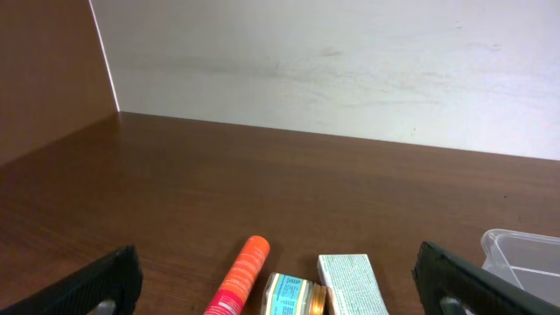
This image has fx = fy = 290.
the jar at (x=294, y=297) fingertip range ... 16.5 centimeters
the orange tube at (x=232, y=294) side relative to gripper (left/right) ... Left
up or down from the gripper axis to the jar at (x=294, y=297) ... Down
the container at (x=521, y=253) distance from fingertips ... 30.5 centimeters
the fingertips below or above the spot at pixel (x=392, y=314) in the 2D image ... Above
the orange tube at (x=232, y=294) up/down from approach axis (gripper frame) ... Down by 14.3 centimeters
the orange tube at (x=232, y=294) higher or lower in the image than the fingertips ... Lower
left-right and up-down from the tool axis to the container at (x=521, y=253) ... Right by 23.7 centimeters, then down by 13.4 centimeters
